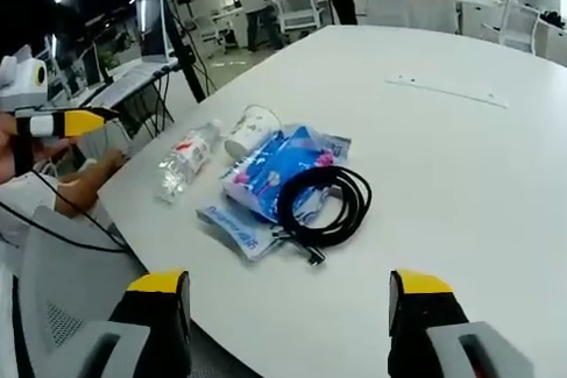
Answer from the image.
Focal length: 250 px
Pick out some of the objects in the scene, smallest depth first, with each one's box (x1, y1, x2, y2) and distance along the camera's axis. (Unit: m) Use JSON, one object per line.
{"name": "coiled black cable", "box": [277, 166, 371, 264], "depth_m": 0.290}
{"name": "blue plastic package", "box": [221, 126, 350, 223], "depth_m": 0.294}
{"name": "clear plastic bottle", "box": [157, 120, 221, 202], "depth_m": 0.379}
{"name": "white paper cup", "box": [225, 105, 282, 161], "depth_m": 0.380}
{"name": "computer monitor", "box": [81, 45, 102, 86], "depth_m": 1.090}
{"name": "white office chair", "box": [77, 119, 132, 161], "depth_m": 1.367}
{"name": "white office chair", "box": [193, 15, 226, 58], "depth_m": 4.207}

